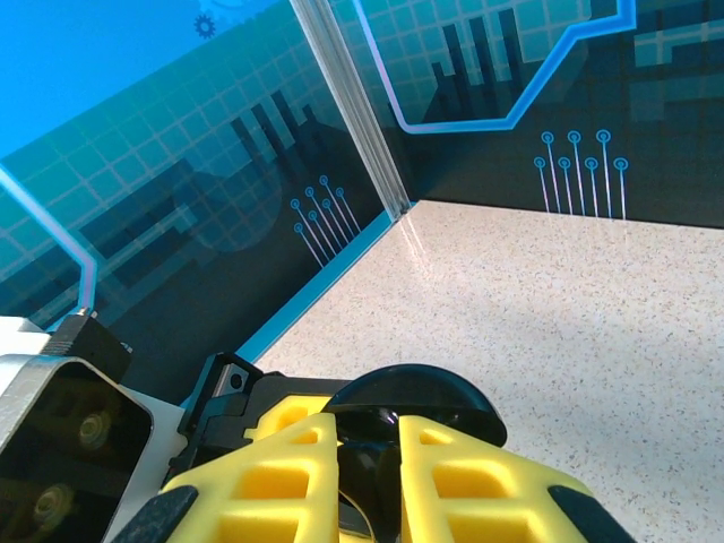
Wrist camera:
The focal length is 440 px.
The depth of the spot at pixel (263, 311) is 78.7 cm.
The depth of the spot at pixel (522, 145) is 64.3 cm.
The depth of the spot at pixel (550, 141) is 61.0 cm.
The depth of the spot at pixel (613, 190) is 59.1 cm.
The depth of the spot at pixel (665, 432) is 38.6 cm.
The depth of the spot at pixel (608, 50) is 48.8 cm.
